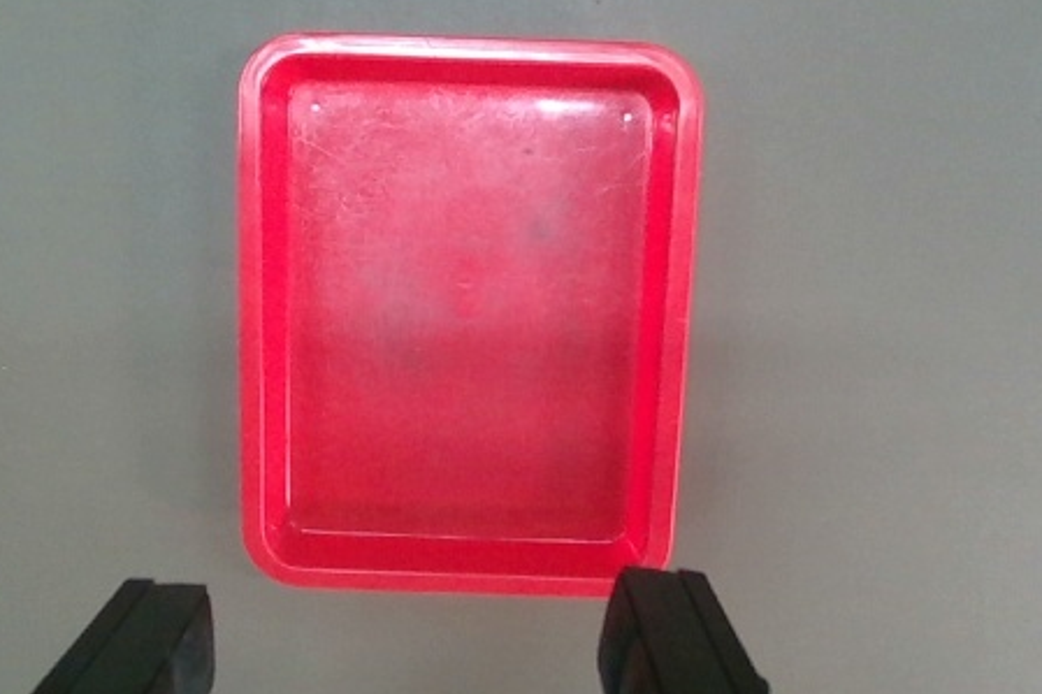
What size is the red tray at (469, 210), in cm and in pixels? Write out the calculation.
Physical size ≈ 33.0 cm
Opposite edges: (458, 589), (472, 39)
Size in the image = √((472 - 458)² + (589 - 39)²) = 550 px
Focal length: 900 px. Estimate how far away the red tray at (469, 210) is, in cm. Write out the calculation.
Depth = focal length · physical size / size in the image = 900 · 33.0 / 550 = 54.0 cm
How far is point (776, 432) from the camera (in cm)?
56.6
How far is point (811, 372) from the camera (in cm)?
55.9
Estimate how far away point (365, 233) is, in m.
0.549
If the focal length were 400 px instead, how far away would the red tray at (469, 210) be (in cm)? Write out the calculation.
Depth = focal length · physical size / size in the image = 400 · 33.0 / 550 = 24.0 cm
